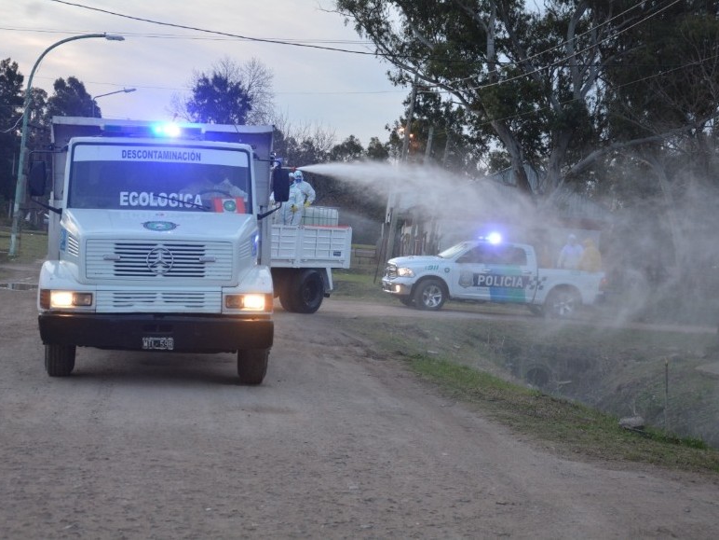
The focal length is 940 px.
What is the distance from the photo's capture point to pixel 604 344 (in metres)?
21.5

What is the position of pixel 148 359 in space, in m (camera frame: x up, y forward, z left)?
(-1.16, 12.27, 2.75)

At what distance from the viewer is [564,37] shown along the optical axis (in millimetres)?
34033

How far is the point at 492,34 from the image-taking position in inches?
1332

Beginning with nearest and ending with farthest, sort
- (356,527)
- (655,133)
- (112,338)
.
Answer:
(356,527) → (112,338) → (655,133)

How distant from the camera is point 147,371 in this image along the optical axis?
36.9 ft

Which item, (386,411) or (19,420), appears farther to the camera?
(386,411)

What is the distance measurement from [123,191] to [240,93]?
3055cm

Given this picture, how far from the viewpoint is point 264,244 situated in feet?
38.0

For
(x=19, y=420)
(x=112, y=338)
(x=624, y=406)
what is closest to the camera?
(x=19, y=420)

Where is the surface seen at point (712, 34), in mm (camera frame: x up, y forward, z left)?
(7281, 29144, -10936)

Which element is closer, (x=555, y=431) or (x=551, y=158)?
(x=555, y=431)

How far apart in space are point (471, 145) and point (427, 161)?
376cm

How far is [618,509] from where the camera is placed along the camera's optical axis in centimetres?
640

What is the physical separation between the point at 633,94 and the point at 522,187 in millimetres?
5263

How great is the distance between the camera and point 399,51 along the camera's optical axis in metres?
35.7

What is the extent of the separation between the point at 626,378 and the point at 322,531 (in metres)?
13.8

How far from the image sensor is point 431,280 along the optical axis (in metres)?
24.3

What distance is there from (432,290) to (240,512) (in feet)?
61.9

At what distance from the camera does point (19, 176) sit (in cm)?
3147

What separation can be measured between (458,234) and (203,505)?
123ft

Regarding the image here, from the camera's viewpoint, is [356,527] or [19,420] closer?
[356,527]

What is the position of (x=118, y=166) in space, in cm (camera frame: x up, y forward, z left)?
(117, 1068, 273)
